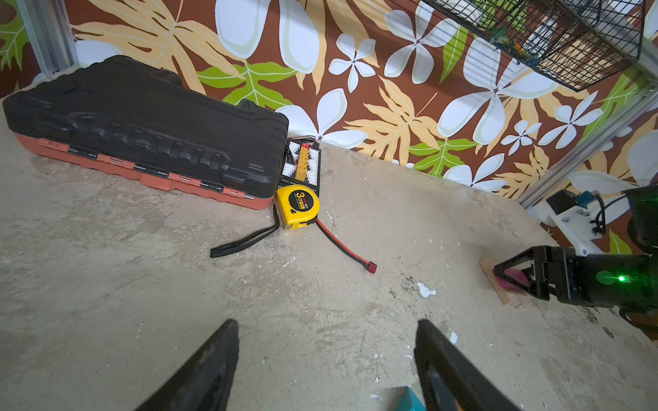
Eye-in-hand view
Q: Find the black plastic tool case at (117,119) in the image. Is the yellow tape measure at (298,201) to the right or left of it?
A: Right
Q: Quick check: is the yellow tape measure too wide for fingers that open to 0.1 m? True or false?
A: False
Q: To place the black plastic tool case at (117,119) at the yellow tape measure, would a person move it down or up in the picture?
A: Down
